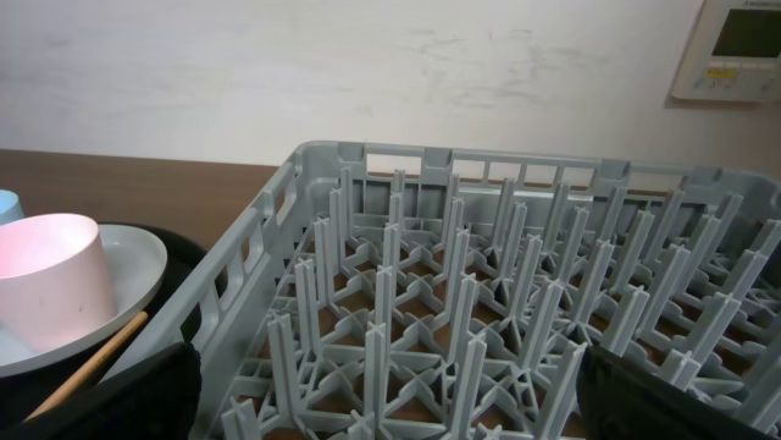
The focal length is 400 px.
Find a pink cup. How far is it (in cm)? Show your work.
Position in the image: (57, 306)
Endpoints: (38, 217), (64, 344)
Apparent size = √((64 - 38)² + (344 - 217)²) = 130 px
Real size ≈ 9.7 cm
Depth = focal length · real size / apparent size = 400 · 9.7 / 130 = 29.8 cm
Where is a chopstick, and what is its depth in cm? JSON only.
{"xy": [86, 372], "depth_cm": 27.1}
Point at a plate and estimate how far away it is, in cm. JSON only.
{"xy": [134, 248], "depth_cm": 40.0}
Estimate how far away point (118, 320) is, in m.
0.310
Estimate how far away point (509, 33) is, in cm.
52.5
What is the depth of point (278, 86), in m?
0.579
